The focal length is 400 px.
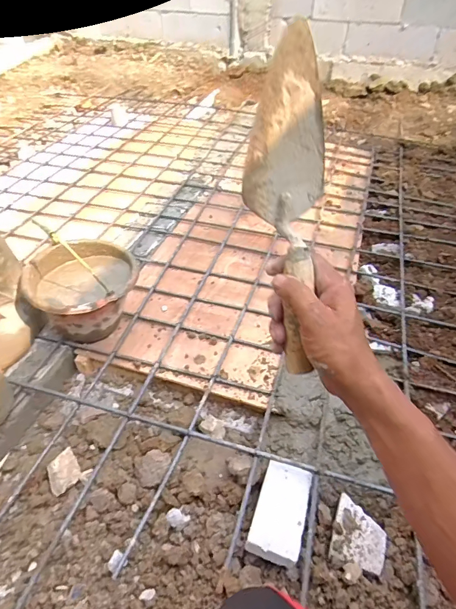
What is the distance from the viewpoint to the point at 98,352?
1088mm

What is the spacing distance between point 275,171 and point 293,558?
0.69 metres

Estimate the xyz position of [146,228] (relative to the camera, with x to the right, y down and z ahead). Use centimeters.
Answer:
(-30.5, -28.5, 149.1)

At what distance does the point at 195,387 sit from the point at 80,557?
0.42 m

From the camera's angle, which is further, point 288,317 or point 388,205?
point 388,205

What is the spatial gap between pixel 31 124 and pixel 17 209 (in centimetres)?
93.5

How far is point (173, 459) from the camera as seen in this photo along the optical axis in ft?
2.83

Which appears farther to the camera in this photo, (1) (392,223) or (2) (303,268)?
(1) (392,223)

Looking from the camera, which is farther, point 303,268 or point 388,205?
point 388,205

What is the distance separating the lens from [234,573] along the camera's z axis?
73.5 centimetres

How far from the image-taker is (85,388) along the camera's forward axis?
1.08 meters

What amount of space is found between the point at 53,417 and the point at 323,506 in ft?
2.19

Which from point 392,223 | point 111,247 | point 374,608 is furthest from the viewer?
point 392,223

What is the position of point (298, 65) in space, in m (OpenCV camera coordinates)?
(0.059, -0.201, 0.335)

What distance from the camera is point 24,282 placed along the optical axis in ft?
3.12

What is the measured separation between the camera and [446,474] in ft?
0.99

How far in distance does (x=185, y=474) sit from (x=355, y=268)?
86.9 cm

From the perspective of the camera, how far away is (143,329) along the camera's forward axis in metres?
1.14

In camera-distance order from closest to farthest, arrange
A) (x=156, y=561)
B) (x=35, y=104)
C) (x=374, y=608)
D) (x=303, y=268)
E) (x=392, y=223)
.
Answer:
1. (x=303, y=268)
2. (x=374, y=608)
3. (x=156, y=561)
4. (x=392, y=223)
5. (x=35, y=104)

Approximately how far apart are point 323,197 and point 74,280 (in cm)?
104.2

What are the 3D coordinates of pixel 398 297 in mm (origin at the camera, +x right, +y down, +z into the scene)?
(539, -22, 1257)

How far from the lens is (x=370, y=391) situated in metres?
0.32

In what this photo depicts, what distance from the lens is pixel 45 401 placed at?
99.0cm
